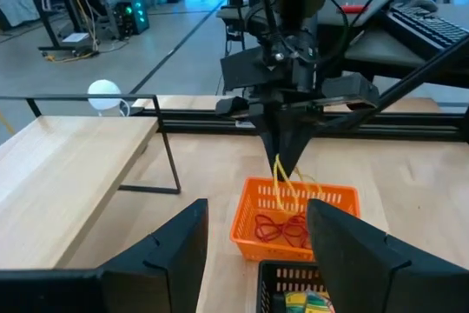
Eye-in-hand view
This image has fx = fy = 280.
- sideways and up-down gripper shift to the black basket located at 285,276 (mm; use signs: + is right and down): 51, 177
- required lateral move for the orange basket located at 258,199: right
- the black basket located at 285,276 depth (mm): 316
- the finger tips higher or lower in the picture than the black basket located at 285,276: higher
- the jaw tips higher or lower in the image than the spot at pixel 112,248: higher
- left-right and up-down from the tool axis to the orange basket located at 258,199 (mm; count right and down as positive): 30, 147
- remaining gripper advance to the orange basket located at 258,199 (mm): 283
